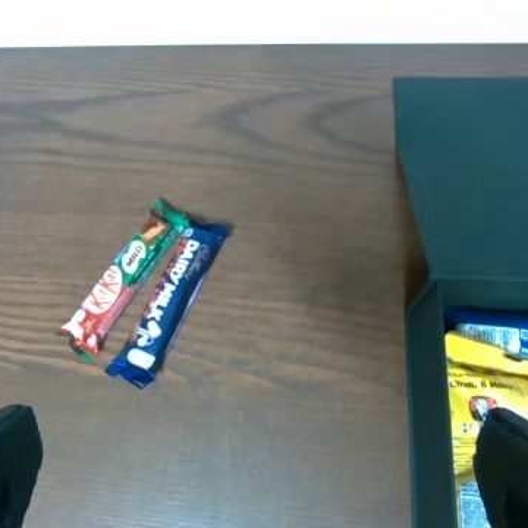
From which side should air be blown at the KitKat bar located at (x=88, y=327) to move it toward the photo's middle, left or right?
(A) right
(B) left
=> (B) left
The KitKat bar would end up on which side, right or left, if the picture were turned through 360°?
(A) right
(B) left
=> (B) left
